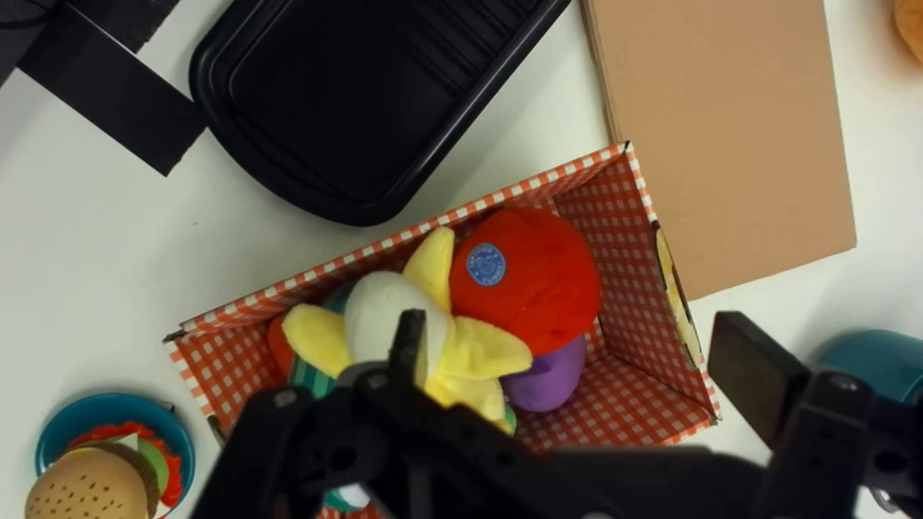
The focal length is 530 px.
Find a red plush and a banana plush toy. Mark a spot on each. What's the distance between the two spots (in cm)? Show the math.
Red plush: at (523, 278), depth ≈ 25.7 cm
Banana plush toy: at (476, 352), depth ≈ 24.9 cm
Difference in the image plane ≈ 4.2 cm
Depth difference = 25.7 − 24.9 = 0.8 cm
Straight-line distance = √(difference in the image plane² + depth difference²) = √(4.2² + 0.8²) = 4.3 cm
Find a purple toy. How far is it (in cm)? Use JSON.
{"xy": [539, 388], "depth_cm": 32.8}
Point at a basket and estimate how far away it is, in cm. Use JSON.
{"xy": [642, 402], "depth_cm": 34.1}
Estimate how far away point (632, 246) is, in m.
0.315
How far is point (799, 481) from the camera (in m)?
0.079
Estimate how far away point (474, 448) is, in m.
0.088
